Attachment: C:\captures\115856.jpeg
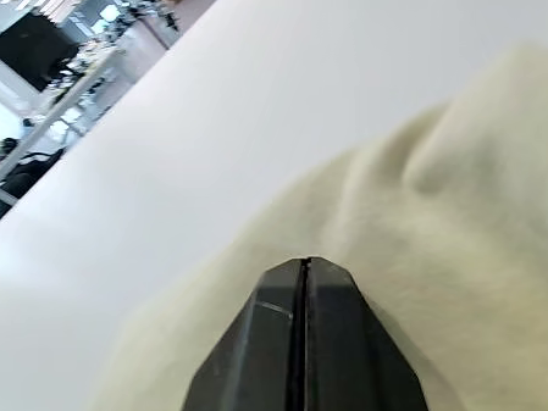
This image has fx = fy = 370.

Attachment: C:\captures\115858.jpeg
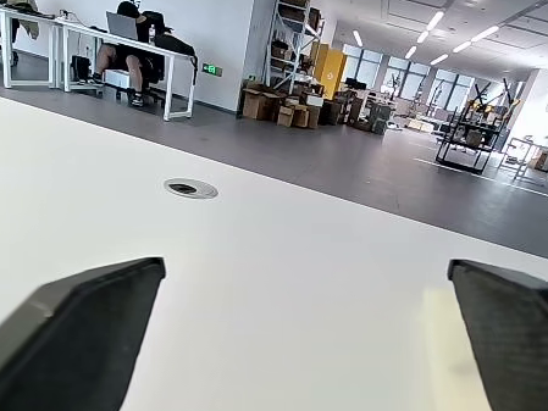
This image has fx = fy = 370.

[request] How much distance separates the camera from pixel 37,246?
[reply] ~10.6 inches.
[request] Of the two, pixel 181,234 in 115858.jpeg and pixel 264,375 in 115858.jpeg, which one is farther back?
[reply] Pixel 181,234 in 115858.jpeg.
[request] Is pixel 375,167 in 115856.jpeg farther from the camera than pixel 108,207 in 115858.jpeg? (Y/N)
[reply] N.
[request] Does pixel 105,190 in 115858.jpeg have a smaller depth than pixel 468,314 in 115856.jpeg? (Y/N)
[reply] N.
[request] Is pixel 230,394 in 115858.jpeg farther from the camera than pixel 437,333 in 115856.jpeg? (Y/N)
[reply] Y.
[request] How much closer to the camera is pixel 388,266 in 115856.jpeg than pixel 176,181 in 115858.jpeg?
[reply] 14.1 inches.
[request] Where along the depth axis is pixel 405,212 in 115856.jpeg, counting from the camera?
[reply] ~3.8 inches.
